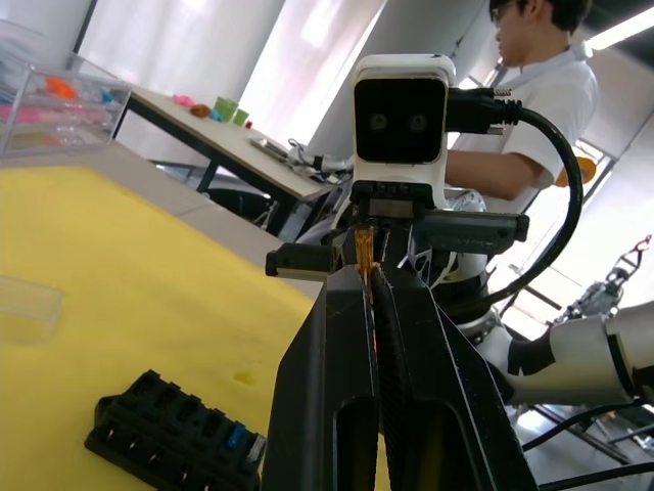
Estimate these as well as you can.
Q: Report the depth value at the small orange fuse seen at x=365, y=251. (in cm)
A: Somewhere near 10.6 centimetres.
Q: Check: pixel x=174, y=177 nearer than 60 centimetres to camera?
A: No.
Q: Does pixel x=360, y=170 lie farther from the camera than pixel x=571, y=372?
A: No.
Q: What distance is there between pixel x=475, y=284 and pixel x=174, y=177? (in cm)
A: Looks like 65.0 centimetres.
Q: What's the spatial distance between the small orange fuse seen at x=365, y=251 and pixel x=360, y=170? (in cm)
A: About 10.9 centimetres.
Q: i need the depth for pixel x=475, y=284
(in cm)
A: 32.5 centimetres from the camera.
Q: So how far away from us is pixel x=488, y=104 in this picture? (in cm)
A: It's roughly 18.4 centimetres from the lens.
